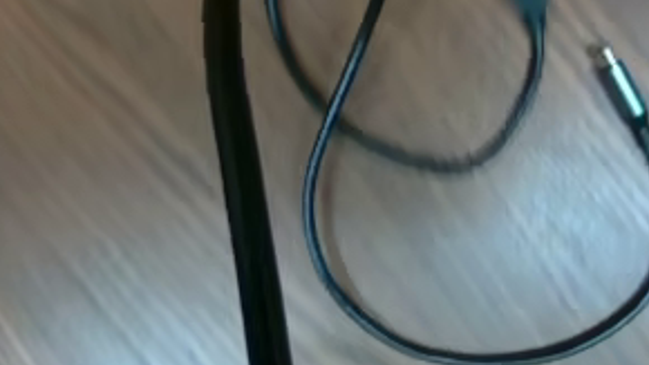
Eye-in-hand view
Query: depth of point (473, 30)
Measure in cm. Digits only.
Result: 28.9
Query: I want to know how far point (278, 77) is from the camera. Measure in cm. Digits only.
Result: 30.3
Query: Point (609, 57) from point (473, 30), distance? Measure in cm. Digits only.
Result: 5.2
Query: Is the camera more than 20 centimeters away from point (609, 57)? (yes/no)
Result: yes
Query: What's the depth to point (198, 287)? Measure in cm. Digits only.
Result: 32.0
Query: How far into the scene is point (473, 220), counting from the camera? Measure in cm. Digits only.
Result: 29.8
